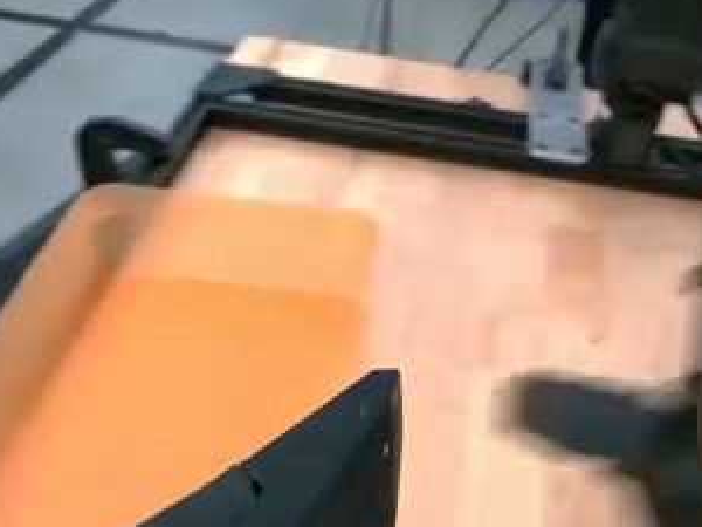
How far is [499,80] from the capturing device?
0.763 metres

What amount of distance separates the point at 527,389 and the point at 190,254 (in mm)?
338

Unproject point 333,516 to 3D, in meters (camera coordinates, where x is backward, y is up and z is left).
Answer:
(-0.074, -0.024, 0.001)

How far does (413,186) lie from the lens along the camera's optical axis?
0.629 metres

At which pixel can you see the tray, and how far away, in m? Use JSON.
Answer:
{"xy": [125, 373], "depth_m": 0.477}

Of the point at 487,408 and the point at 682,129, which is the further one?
the point at 682,129

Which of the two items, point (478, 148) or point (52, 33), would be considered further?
point (52, 33)

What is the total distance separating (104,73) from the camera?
7.862ft

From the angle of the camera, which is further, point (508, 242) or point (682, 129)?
point (682, 129)

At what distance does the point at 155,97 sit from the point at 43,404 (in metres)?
1.969

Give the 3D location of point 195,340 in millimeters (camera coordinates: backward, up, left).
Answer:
(-497, -49, 94)

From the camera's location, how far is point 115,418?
1.488 feet

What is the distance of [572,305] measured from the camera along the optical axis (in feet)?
1.726

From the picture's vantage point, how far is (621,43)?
22.55 inches

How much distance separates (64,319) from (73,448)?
85 millimetres

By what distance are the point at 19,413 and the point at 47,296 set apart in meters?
0.067

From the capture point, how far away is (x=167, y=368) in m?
0.481

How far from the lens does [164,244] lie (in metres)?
0.527
